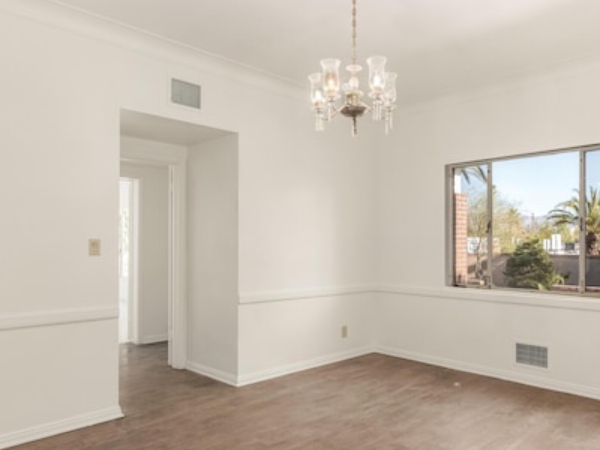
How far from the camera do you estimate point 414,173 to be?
5.54 meters

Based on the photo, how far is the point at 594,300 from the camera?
154 inches

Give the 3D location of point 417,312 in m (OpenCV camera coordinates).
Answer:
(1.40, 1.04, 5.40)

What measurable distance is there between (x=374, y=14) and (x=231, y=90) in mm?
1703

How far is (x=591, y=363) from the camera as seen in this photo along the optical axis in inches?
154

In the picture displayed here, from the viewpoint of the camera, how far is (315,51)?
420cm

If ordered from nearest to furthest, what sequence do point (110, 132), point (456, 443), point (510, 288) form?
point (456, 443)
point (110, 132)
point (510, 288)

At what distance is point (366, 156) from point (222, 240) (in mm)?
2167

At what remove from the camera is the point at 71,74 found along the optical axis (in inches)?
147

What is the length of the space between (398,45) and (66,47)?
2.56 m

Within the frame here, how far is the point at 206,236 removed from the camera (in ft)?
16.7

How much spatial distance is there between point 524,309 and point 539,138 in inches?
66.4

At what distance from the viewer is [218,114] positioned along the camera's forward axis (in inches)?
179

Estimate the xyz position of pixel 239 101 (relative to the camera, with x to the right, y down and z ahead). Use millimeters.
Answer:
(-569, -1192, 4700)

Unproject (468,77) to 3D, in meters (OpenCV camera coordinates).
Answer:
(1.71, -1.49, 4.66)

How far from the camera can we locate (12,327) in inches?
134

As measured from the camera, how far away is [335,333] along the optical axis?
17.9 feet

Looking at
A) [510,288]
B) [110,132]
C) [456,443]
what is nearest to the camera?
[456,443]

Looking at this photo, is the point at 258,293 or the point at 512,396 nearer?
the point at 512,396

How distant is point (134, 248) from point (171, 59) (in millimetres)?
3191

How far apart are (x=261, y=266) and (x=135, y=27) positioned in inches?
91.9

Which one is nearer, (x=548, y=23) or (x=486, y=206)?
(x=548, y=23)

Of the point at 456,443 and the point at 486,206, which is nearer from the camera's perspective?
the point at 456,443
